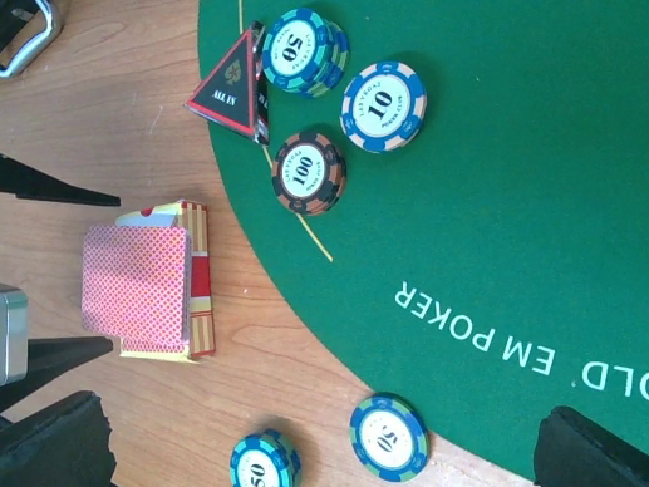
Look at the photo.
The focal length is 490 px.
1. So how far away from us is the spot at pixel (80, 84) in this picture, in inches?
Roughly 15.0 inches.
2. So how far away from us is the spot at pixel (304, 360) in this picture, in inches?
Roughly 10.1 inches.
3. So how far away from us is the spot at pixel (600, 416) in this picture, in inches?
Roughly 7.1 inches.
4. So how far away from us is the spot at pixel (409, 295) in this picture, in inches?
Roughly 8.8 inches.
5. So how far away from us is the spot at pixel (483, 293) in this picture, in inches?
Roughly 8.1 inches.
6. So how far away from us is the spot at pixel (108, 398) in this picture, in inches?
Roughly 13.7 inches.
